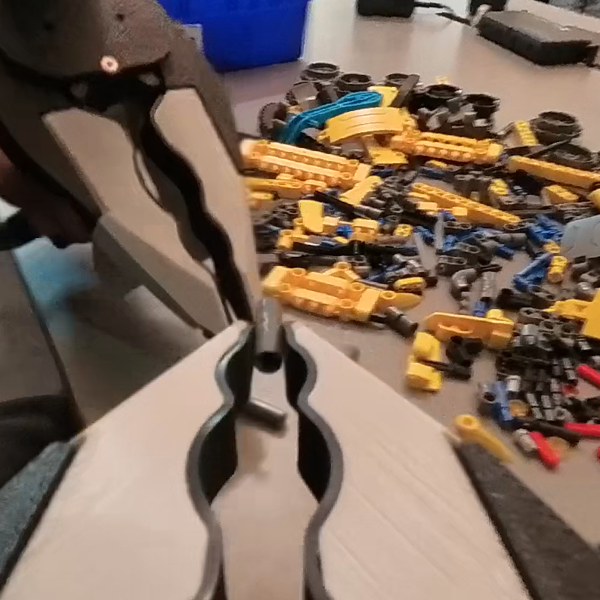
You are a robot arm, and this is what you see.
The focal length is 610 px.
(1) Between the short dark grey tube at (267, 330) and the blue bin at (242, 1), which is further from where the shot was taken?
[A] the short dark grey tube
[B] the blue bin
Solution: B
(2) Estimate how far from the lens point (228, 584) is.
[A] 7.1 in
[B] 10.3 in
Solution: A
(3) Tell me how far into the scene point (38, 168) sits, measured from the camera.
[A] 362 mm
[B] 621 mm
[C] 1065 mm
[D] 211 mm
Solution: D
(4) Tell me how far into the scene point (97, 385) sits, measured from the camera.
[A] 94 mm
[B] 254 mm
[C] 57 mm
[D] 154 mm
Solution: B
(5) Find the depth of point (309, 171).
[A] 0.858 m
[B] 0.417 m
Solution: B
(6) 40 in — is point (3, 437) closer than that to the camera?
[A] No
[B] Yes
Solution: B
